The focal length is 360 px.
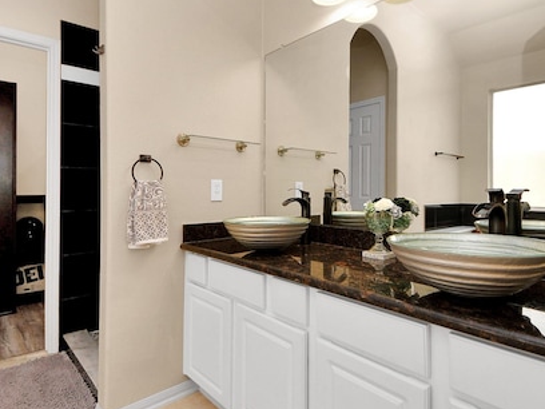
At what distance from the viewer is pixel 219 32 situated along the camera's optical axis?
2.09 m

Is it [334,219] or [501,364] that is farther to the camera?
[334,219]

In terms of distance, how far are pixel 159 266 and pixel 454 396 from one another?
145 cm

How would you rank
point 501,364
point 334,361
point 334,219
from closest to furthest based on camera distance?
1. point 501,364
2. point 334,361
3. point 334,219

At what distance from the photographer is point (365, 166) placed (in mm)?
1789

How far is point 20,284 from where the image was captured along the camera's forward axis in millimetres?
3596

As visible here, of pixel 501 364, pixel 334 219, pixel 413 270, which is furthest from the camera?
pixel 334 219

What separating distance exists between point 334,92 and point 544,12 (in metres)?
0.94

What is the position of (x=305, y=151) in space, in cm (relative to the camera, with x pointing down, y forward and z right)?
(-31, 208, 19)

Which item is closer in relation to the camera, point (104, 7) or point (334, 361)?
point (334, 361)

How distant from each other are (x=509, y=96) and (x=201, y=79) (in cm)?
149

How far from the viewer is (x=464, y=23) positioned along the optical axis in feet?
4.65

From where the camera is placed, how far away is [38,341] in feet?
9.19

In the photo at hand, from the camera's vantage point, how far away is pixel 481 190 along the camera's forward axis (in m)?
1.39

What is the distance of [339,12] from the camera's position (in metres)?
1.86

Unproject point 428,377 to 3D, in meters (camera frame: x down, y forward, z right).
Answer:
(0.45, 0.97, 0.41)

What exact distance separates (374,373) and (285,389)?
44 centimetres

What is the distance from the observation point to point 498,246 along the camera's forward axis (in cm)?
117

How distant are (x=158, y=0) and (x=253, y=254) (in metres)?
1.40

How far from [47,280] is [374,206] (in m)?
2.35

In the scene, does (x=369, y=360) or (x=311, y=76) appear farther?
(x=311, y=76)

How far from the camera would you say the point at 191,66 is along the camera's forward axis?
1976mm

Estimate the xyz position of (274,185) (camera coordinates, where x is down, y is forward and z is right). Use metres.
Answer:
(-0.13, 2.25, 0.01)
